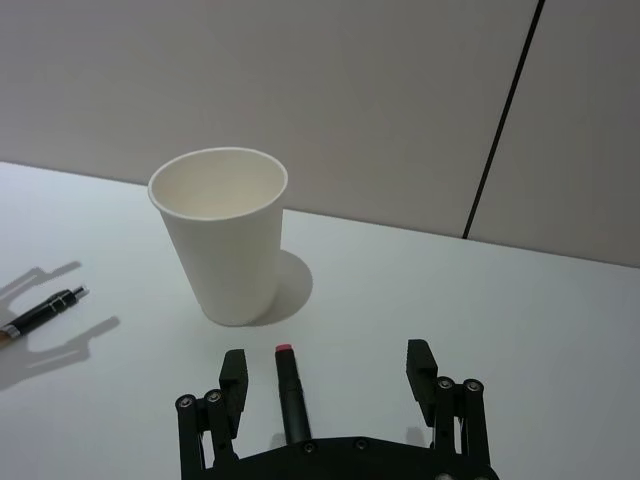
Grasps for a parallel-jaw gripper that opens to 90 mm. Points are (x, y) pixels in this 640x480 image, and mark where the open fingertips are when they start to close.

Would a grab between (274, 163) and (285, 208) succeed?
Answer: No

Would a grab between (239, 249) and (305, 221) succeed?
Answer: No

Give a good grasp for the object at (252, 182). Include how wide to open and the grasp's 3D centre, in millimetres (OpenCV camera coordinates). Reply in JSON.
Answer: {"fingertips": [[154, 247], [298, 231]], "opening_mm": 90, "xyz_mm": [-57, 0, 248]}

